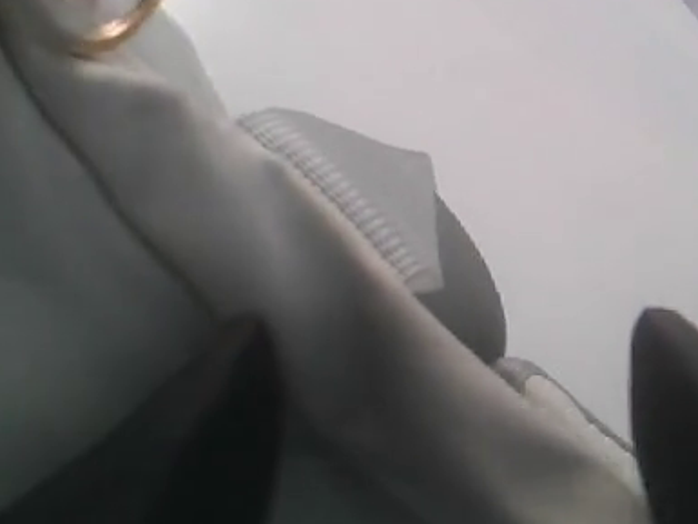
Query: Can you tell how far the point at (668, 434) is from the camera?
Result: Roughly 0.104 meters.
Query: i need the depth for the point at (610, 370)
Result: Roughly 0.332 meters.
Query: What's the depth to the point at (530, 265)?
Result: Roughly 0.355 meters.
